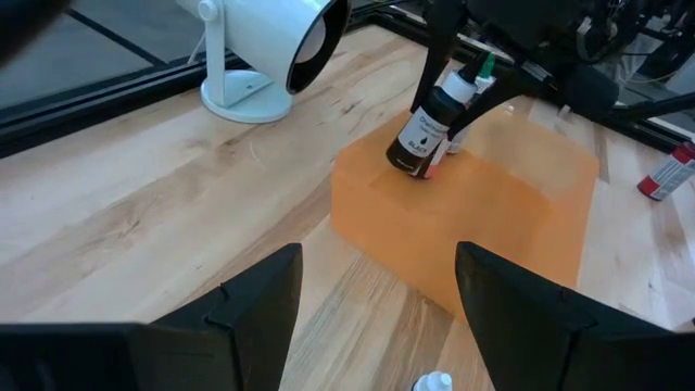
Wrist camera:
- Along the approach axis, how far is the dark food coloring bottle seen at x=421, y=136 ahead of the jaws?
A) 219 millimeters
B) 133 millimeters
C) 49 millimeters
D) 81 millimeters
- A
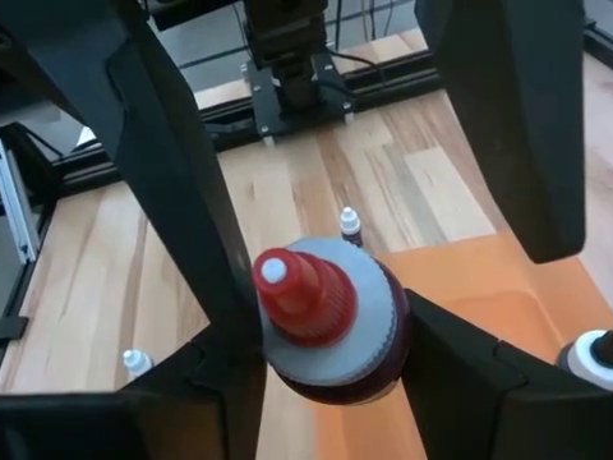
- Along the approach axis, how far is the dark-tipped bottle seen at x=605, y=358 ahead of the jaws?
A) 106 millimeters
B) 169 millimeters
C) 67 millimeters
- C
